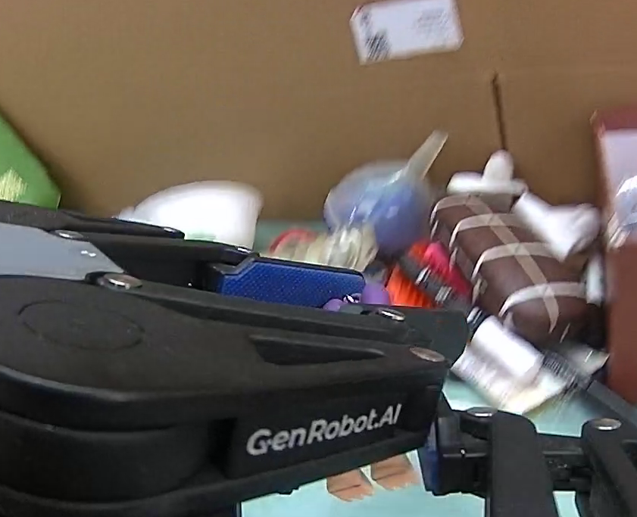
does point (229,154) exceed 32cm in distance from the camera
Yes
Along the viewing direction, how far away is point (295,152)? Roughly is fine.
49cm
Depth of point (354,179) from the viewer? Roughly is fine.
44cm
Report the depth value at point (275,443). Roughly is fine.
7cm
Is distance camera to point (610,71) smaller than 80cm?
Yes
